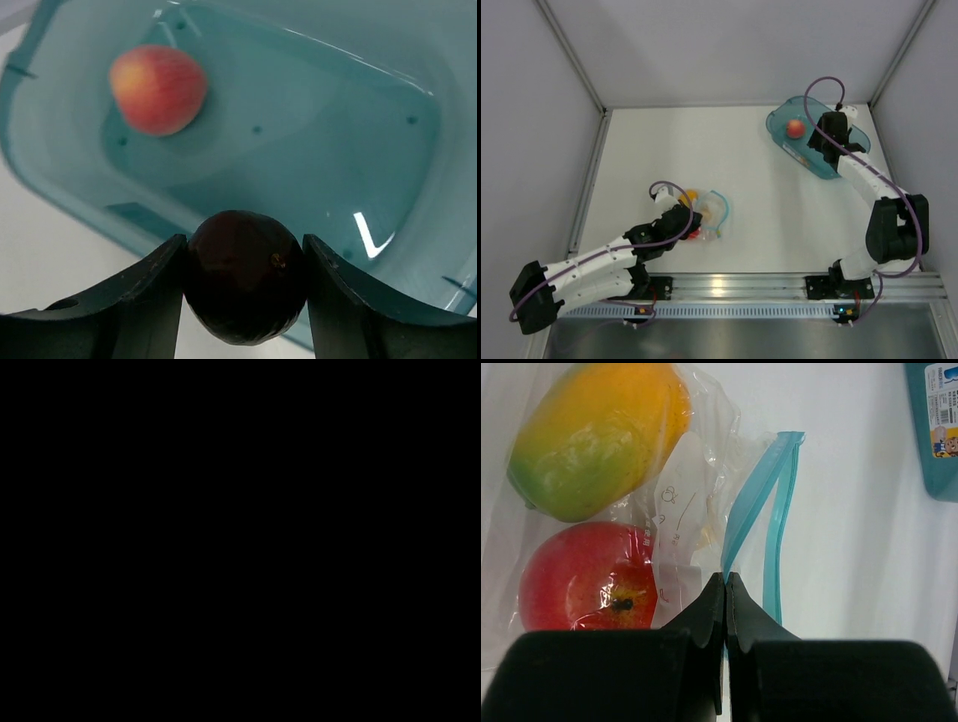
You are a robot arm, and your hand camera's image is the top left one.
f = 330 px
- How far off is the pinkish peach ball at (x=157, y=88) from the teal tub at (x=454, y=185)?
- As the crow flies, the teal tub at (x=454, y=185) to the pinkish peach ball at (x=157, y=88) is 249 millimeters.
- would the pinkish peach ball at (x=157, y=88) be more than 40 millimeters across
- Yes
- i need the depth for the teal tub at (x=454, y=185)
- The teal tub at (x=454, y=185) sits 269 millimeters from the camera.
